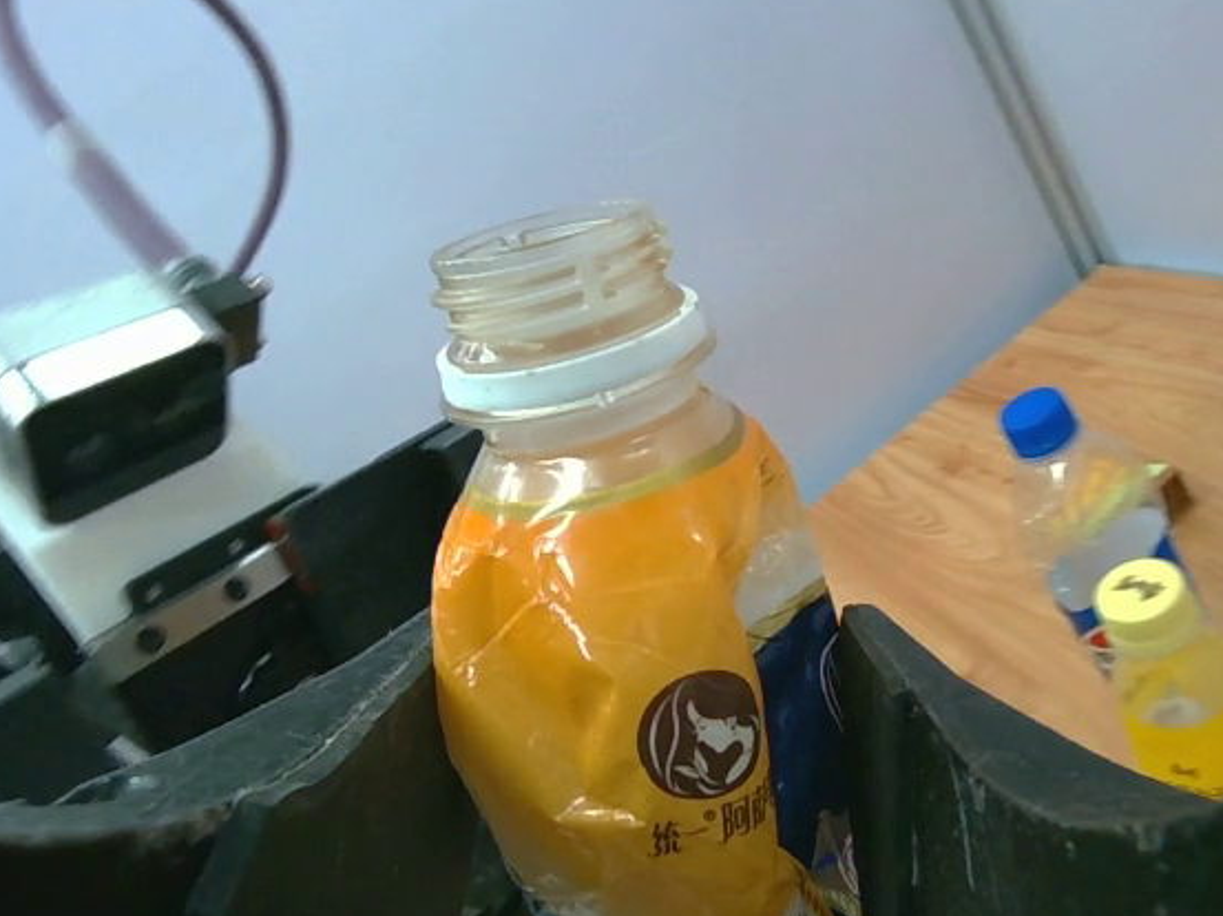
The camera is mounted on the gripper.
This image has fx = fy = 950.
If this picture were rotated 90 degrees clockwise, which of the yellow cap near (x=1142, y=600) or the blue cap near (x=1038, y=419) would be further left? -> The yellow cap
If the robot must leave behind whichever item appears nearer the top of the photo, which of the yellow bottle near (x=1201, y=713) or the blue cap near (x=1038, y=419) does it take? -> The yellow bottle
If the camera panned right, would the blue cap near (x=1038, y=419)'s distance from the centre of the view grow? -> No
